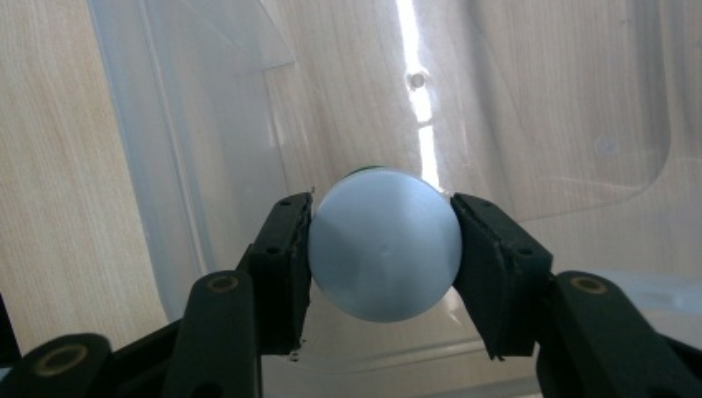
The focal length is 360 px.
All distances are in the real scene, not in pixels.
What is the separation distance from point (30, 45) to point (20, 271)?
0.108 metres

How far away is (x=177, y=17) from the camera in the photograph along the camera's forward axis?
160 millimetres

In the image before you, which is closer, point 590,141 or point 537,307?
point 537,307

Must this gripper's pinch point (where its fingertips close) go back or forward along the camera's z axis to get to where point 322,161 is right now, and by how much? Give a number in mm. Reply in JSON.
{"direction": "forward", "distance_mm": 54}

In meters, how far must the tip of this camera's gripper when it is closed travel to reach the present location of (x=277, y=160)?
0.074

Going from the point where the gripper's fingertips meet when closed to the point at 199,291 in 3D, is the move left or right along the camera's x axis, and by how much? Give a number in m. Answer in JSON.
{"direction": "left", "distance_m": 0.037}

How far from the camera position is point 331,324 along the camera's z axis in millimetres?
177

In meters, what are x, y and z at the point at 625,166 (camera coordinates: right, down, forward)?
(0.127, -0.015, 0.164)

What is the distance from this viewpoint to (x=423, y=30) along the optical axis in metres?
0.158

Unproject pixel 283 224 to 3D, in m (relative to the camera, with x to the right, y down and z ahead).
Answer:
(-0.015, 0.006, 0.085)

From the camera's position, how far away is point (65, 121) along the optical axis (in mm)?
167

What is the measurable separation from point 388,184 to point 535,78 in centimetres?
12.1

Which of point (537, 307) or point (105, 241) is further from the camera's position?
point (105, 241)

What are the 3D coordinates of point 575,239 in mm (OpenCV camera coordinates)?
(107, 19, 169)

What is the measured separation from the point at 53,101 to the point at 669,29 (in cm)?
28.0

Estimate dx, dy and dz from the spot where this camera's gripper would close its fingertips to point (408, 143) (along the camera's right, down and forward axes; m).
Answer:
(0.018, -0.034, 0.052)

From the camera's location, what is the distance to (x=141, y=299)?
0.177m

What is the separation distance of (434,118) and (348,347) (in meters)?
0.118

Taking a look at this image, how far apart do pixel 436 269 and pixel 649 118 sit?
0.497 ft

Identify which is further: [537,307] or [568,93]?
[568,93]

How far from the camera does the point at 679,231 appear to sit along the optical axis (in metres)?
0.167

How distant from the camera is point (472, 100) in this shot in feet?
0.531

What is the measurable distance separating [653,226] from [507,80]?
9.8 centimetres

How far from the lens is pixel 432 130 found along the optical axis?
0.537 feet

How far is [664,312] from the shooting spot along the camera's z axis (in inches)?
6.77
